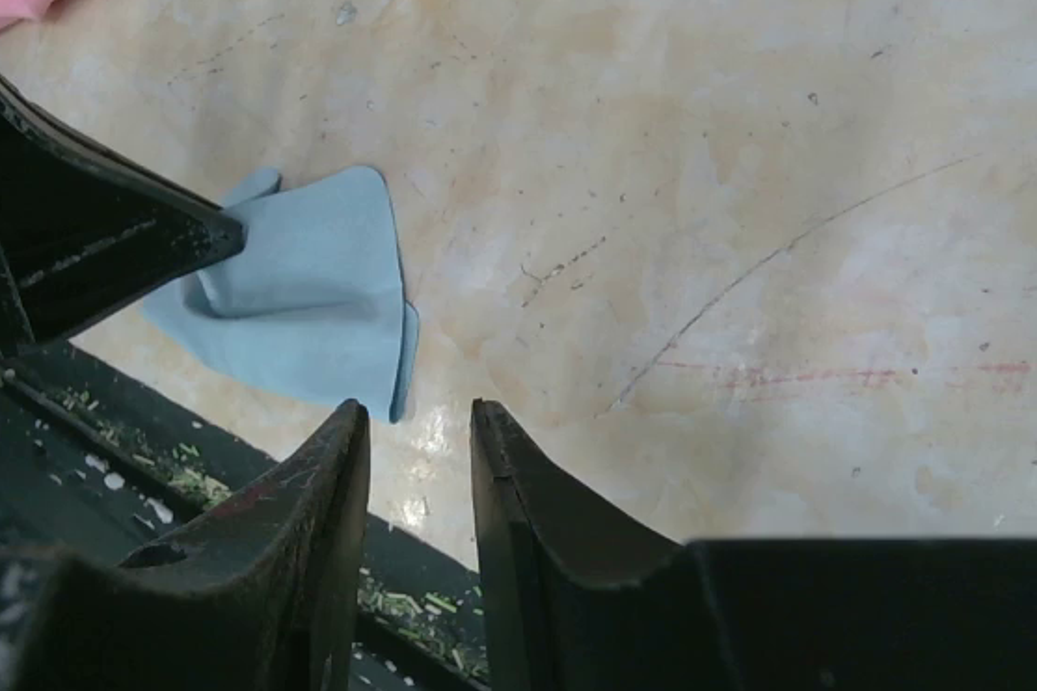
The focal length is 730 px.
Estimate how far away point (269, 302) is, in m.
0.273
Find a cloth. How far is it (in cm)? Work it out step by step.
Location: (311, 298)
Edge pixels: (264, 390), (319, 181)
Size in the image = sqrt((319 - 264)**2 + (390 - 181)**2) = 216 px
Actual size ~ 8.0 cm
Depth = focal length * actual size / size in the image = 730 * 8.0 / 216 = 27.0 cm
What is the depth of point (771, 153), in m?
0.189
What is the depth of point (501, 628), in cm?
9.1
